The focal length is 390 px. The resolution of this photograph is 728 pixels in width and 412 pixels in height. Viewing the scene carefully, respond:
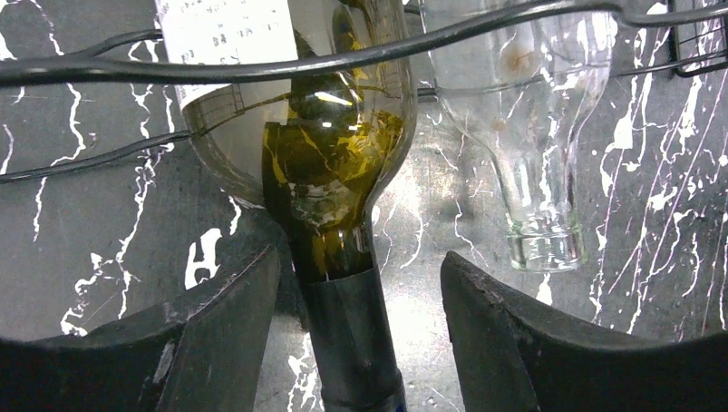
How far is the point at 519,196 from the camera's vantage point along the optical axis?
0.502 feet

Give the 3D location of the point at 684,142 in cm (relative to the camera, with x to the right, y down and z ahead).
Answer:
(19.5, -3.8, 23.6)

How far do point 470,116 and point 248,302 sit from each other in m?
0.106

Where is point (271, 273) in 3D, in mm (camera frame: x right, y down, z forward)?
(-33, 25, 142)

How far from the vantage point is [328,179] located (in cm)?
11.0

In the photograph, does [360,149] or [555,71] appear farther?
[555,71]

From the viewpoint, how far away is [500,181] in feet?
0.521

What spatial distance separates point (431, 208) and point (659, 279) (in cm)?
15.9

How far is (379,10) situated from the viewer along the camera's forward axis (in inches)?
4.26

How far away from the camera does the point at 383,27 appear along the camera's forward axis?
0.109 meters

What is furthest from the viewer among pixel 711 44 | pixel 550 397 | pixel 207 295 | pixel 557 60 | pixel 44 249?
pixel 711 44

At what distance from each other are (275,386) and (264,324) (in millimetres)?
68

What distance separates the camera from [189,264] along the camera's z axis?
0.557 feet

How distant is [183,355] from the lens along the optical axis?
74mm

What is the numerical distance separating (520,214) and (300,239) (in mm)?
89

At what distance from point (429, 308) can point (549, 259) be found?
0.228ft

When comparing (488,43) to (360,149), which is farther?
(488,43)

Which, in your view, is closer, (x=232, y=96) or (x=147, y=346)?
(x=147, y=346)

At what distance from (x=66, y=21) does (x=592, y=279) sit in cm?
28.4

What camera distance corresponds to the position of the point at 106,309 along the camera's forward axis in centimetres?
16.3

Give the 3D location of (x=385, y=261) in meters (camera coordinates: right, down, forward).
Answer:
(0.011, 0.027, 0.192)

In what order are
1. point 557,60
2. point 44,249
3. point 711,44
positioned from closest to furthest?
1. point 557,60
2. point 44,249
3. point 711,44

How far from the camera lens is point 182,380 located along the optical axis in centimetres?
7.3
